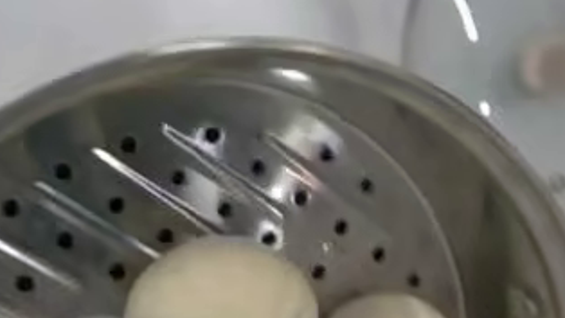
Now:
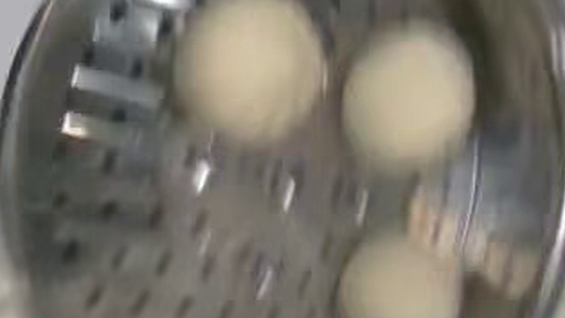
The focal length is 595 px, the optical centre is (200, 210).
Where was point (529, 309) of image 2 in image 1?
out of view
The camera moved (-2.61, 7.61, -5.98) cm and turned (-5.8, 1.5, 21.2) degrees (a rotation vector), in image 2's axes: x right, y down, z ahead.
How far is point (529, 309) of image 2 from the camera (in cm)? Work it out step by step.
Match in image 1: out of view, so can't triangulate
Depth by eye ≈ 31.8 cm
